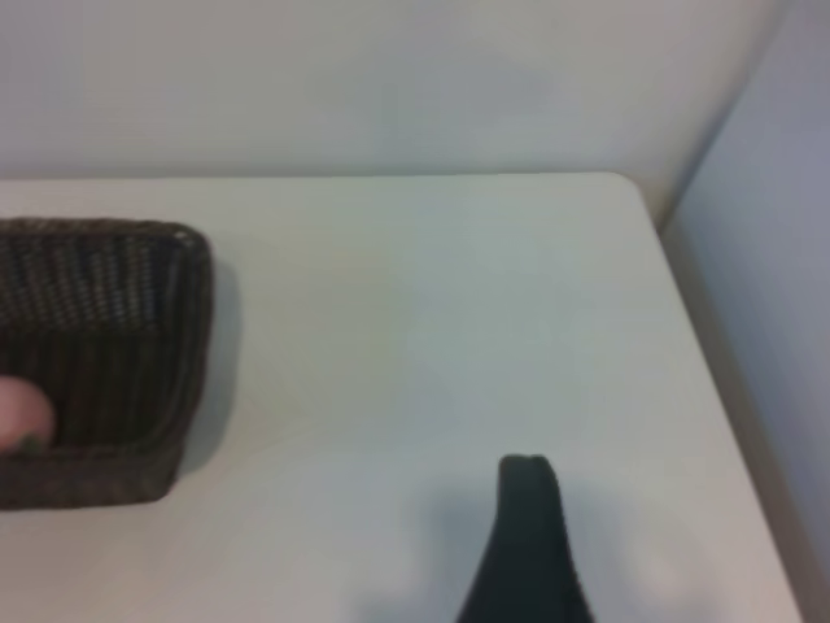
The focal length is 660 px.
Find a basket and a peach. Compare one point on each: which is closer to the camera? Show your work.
Basket: pixel (118, 260), depth ≈ 52.7 cm
Peach: pixel (23, 418), depth ≈ 47.7 cm
Depths: 47.7 < 52.7
Closer: peach
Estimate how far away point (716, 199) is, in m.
0.684
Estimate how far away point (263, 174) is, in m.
0.702
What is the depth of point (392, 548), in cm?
48.4
